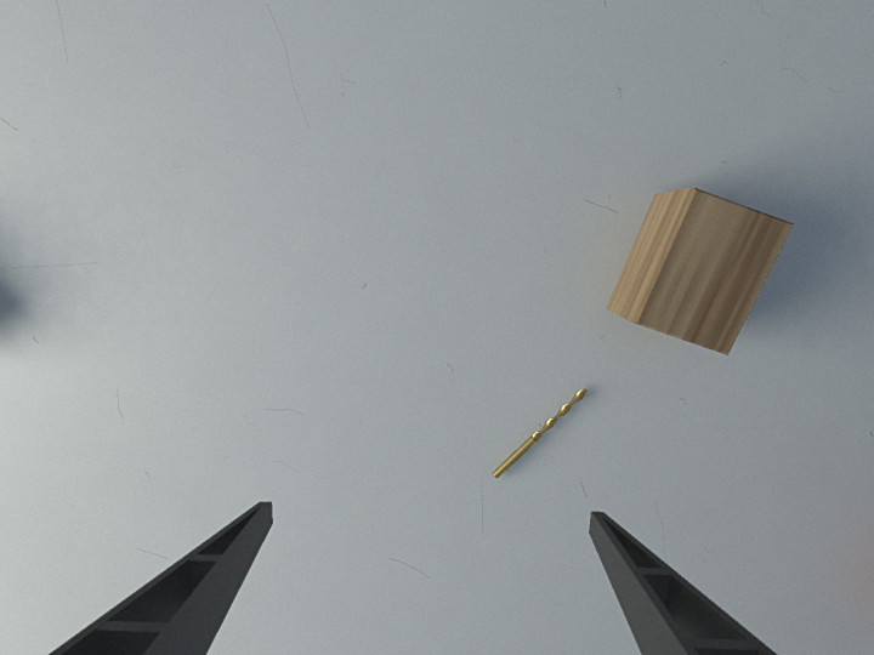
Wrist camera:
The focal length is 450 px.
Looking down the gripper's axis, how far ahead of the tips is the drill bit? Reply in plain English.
Looks like 0.109m.
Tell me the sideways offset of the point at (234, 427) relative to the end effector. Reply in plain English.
0.100m left, more or less.
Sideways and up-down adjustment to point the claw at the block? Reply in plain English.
The move is 0.100m right and 0.055m up.
